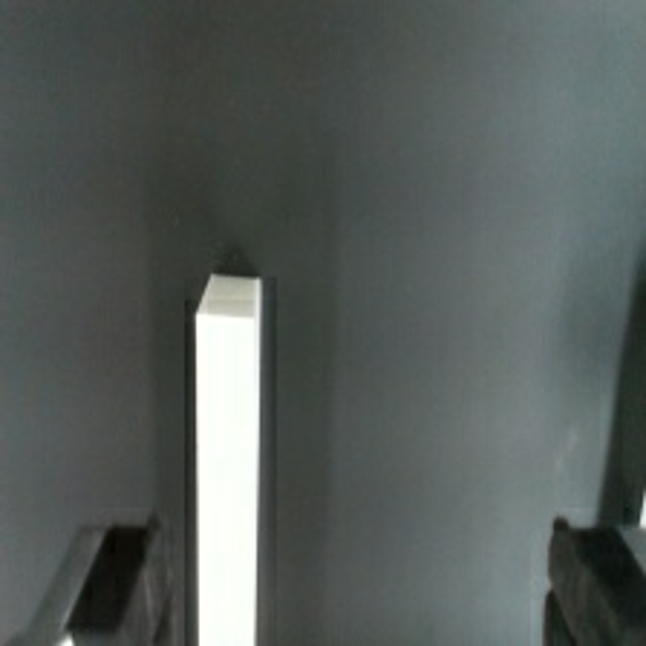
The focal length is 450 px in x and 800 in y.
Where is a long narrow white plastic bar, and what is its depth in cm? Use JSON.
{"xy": [226, 321], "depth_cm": 16.2}
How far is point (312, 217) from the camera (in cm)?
18.9
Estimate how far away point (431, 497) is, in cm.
21.5
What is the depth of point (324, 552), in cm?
21.7
